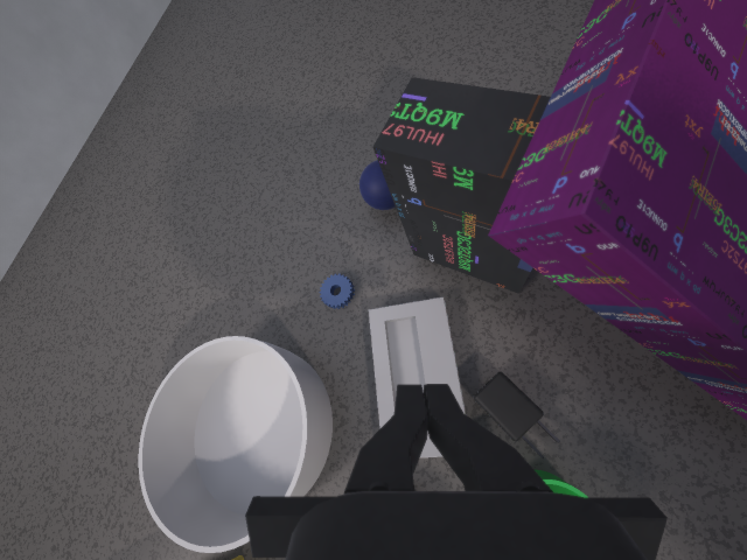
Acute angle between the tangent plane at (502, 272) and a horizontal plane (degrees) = 90
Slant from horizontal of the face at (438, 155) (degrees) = 1
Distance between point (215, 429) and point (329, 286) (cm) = 14
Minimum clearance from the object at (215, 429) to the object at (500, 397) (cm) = 10
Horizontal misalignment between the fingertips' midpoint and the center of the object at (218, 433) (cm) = 14
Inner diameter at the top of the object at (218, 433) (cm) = 12
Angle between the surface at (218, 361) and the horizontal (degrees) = 86
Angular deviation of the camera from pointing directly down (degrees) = 24
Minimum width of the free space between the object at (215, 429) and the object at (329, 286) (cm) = 4
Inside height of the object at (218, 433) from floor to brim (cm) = 4
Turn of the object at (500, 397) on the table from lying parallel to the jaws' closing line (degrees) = 49
